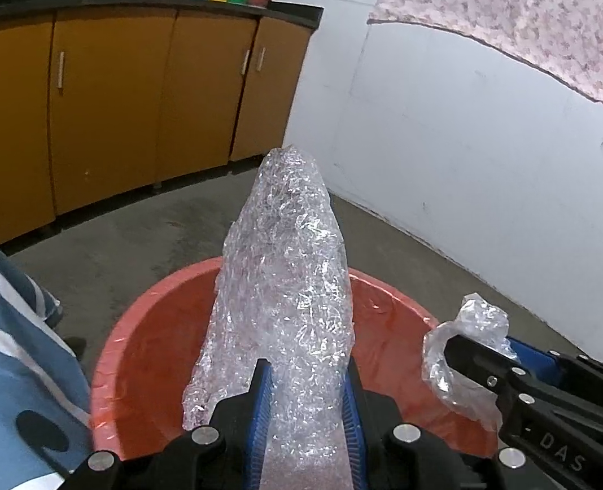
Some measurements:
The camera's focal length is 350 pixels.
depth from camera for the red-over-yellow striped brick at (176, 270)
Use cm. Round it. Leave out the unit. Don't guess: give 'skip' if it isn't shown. skip
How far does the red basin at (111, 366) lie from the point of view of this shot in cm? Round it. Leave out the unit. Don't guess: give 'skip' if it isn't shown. 18
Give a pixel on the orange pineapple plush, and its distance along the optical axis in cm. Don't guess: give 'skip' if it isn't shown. skip
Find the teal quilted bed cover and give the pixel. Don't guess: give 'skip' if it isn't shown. skip
